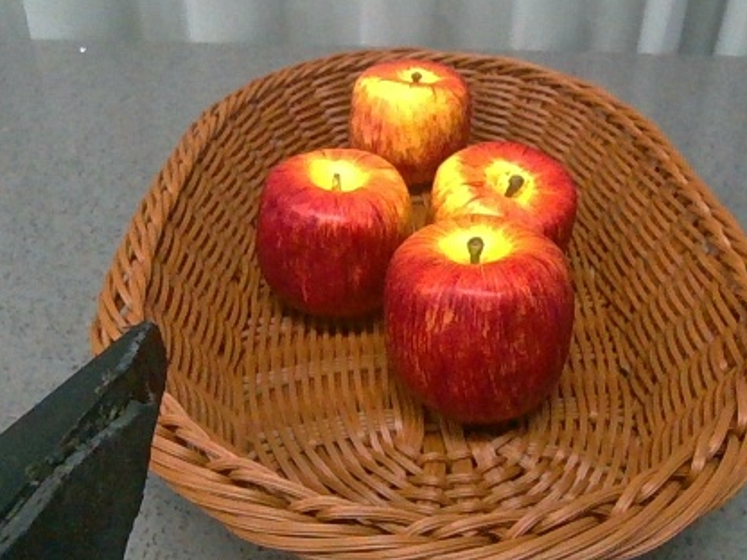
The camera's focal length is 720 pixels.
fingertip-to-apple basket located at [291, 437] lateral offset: 0.044 m to the left
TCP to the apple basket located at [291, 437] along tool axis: 0.101 m
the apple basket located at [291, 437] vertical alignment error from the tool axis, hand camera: 0.140 m down
